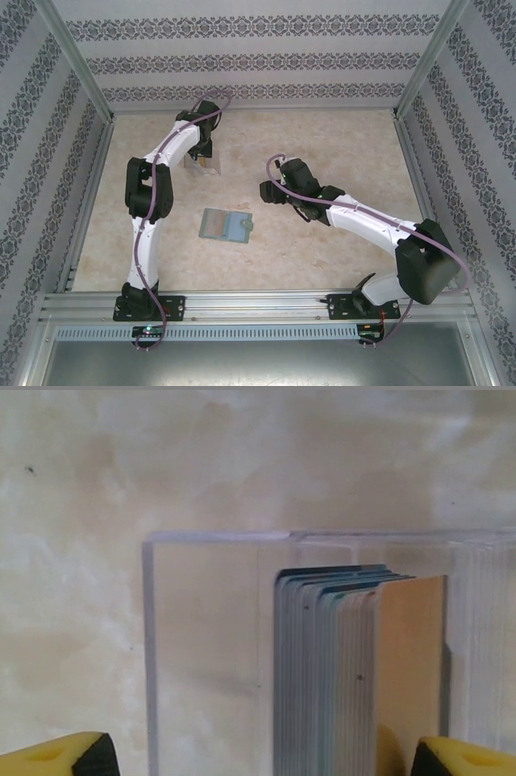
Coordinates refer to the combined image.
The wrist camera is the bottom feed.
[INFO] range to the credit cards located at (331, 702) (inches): 4
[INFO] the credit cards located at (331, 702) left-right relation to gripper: right
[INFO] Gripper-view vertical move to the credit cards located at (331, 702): up
